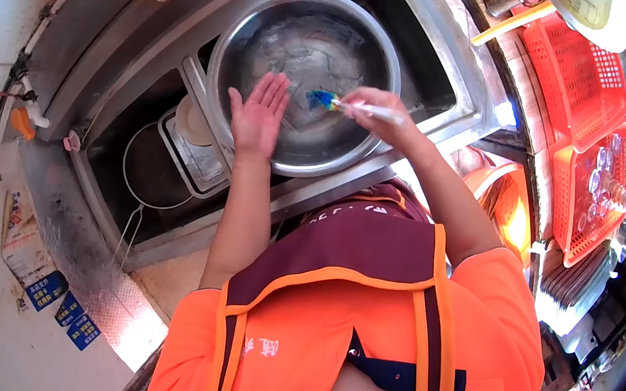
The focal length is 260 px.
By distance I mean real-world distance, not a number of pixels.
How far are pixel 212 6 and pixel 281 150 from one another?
0.338 metres

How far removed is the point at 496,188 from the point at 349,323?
0.796 metres

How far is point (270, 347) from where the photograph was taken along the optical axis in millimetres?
184

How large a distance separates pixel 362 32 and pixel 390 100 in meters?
0.166

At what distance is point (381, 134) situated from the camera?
1.173ft

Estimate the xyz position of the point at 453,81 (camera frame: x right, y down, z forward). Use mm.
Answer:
(259, -195, 384)

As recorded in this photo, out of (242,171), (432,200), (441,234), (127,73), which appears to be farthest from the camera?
(127,73)

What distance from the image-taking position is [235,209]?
1.197 ft

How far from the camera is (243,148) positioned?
382 millimetres

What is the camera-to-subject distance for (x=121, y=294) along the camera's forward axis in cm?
56.8

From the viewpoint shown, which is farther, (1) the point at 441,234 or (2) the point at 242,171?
(2) the point at 242,171

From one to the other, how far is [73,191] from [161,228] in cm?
33.5

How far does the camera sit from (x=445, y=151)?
1291 millimetres

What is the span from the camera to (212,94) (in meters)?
0.438

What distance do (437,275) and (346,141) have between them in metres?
0.352

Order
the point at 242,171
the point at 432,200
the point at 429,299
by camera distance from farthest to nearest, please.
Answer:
1. the point at 242,171
2. the point at 432,200
3. the point at 429,299

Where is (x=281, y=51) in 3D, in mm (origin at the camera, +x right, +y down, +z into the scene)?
(-54, -278, 447)

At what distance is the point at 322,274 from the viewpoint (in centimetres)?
18.9

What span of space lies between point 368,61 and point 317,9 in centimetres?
13.6

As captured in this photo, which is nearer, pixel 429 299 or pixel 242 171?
pixel 429 299

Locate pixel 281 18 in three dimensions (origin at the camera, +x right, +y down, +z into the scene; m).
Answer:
(-0.050, -0.346, 0.423)

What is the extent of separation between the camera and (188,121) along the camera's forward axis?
0.610 meters
